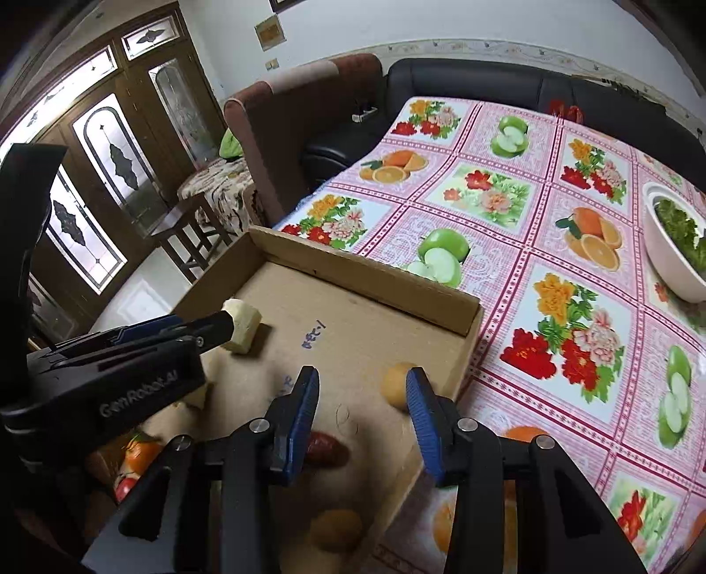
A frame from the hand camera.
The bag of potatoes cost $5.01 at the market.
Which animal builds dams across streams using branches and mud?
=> Beavers build dams across streams with branches and mud.
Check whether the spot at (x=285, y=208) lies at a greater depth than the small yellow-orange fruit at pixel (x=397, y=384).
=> Yes.
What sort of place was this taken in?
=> A room in a home
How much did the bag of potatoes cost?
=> The bag of potatoes cost $5.01.
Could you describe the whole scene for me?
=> A black gripper is held over a shallow cardboard box that contains a pale chunky piece, a dark reddish item and a couple of round tan ones. Beside it is a table with a pink and white cloth printed with fruit and flowers, and a white bowl of leafy greens sits at the right edge. Behind are a black sofa, a wooden stool and dark wooden doors with decorative glass panels.
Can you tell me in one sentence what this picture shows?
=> A black gripper with blue-lined fingers reaches over an open cardboard box holding a few small items, next to a table covered with a fruit-and-flower patterned cloth.
